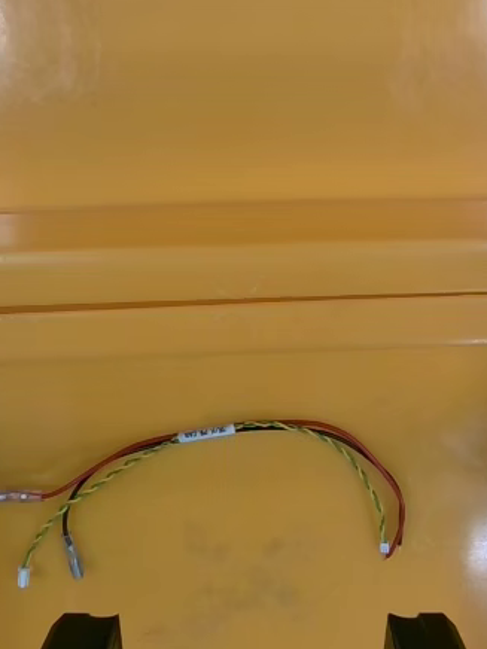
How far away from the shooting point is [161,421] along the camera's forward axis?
9.62 inches

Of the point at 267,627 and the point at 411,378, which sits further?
the point at 267,627

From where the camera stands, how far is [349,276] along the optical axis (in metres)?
0.162

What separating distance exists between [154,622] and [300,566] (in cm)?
7.5

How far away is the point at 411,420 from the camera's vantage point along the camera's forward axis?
0.807 feet

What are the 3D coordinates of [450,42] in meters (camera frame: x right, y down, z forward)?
(0.071, -0.097, 0.203)

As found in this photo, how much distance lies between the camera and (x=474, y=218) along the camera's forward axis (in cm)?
19.1

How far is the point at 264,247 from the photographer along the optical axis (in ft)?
0.524

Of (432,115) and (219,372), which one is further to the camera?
(219,372)

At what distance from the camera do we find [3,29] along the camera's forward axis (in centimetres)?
20.2

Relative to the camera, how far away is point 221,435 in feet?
0.808

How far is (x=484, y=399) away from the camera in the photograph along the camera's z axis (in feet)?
0.799

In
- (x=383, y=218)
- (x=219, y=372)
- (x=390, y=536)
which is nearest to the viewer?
(x=383, y=218)

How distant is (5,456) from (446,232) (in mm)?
196

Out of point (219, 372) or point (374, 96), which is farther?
point (219, 372)

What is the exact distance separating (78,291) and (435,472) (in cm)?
17.4

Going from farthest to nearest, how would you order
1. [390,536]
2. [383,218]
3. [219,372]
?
[390,536] → [219,372] → [383,218]

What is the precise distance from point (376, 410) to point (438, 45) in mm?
139

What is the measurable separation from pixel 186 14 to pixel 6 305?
11.5 centimetres

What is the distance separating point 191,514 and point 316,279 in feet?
0.467

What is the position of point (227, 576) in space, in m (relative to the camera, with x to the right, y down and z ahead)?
(-0.008, 0.117, 0.267)

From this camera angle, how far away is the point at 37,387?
24.0 cm

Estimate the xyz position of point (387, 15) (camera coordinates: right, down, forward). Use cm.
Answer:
(4.9, -10.5, 20.1)
